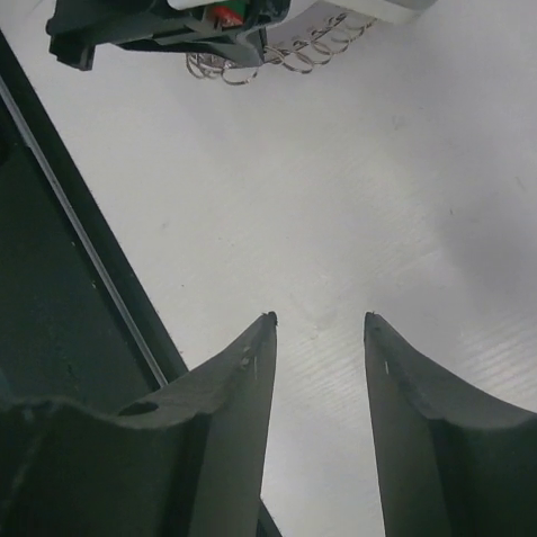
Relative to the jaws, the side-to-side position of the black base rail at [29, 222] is 10 inches to the left.
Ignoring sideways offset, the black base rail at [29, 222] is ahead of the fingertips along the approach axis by 7 inches.
